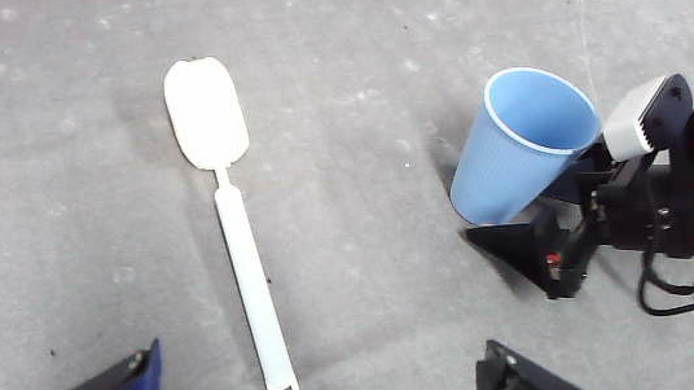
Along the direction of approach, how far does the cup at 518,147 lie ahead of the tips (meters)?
0.277 meters
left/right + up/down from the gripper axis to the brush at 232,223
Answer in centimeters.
Left 6.4 centimeters, down 6.1 centimeters
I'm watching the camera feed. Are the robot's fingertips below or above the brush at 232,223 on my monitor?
Below
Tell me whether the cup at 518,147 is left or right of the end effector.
Right
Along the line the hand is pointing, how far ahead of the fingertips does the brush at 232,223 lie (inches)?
11.1 inches
